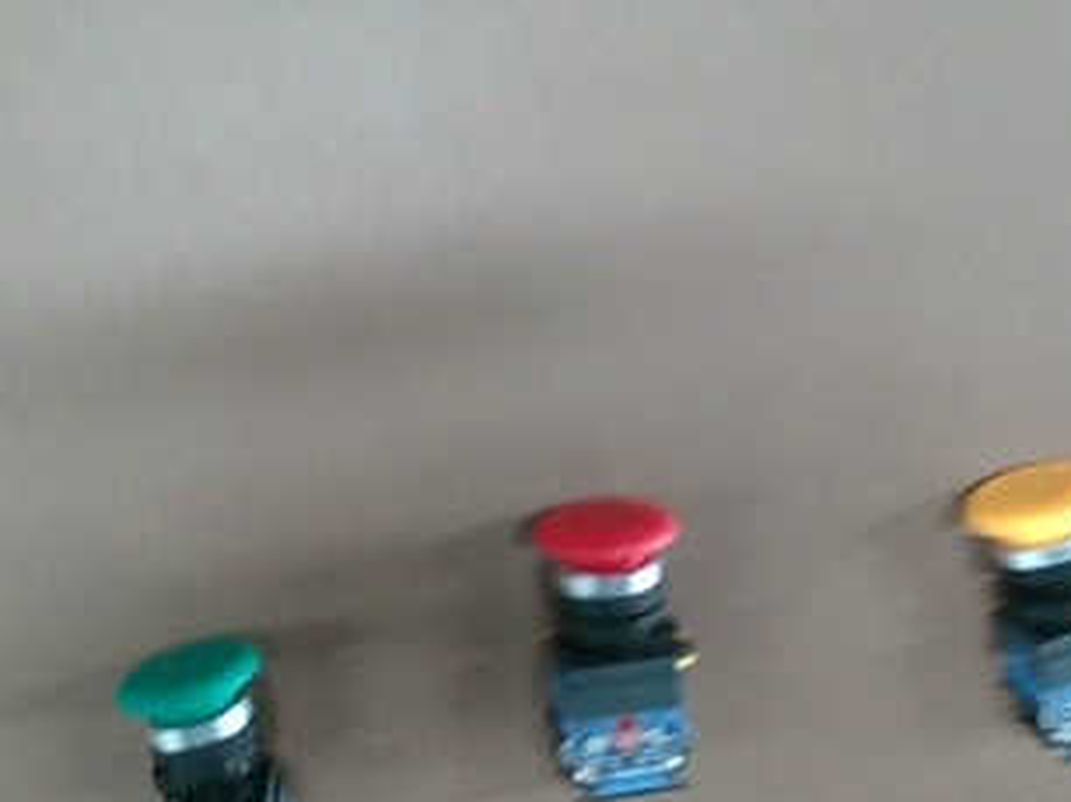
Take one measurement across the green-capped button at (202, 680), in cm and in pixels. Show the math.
Physical size ≈ 3.8 cm
Edges: (119, 697), (259, 669)
Size in pixels = √((259 − 119)² + (697 − 669)²) = 143 px
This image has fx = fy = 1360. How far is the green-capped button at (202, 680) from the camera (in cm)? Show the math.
Depth = focal length × physical size / size in pixels = 1360 × 3.8 / 143 = 36.1 cm
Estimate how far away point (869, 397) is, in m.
0.39
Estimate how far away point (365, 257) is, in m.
0.36
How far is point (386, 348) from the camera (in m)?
0.37
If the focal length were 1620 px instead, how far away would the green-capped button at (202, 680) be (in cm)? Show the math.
Depth = focal length × physical size / size in pixels = 1620 × 3.8 / 143 = 43.0 cm
